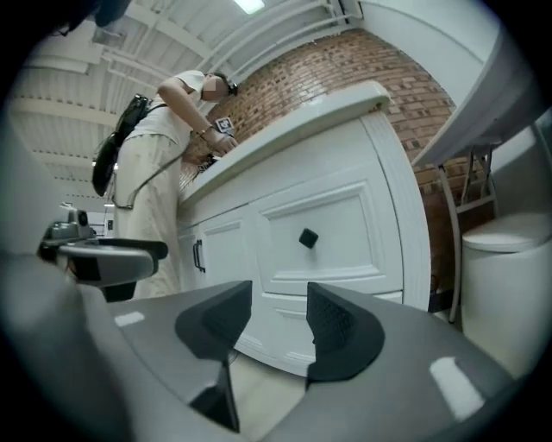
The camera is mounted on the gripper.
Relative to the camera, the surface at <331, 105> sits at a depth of 0.177 metres.
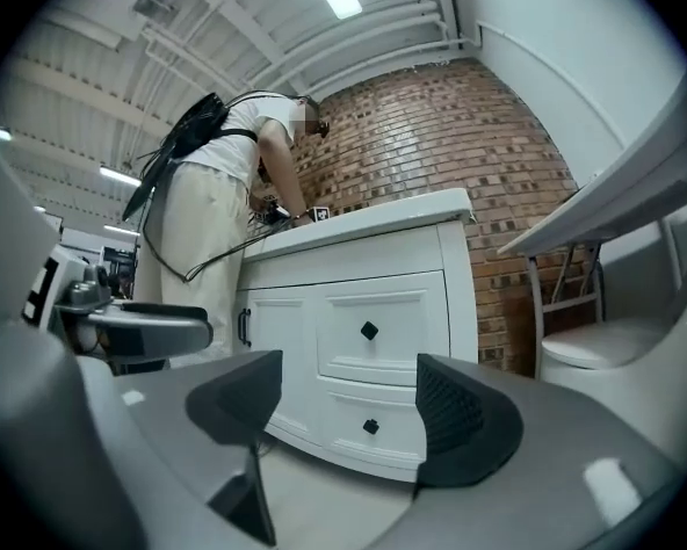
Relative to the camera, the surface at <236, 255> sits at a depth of 0.473 metres.
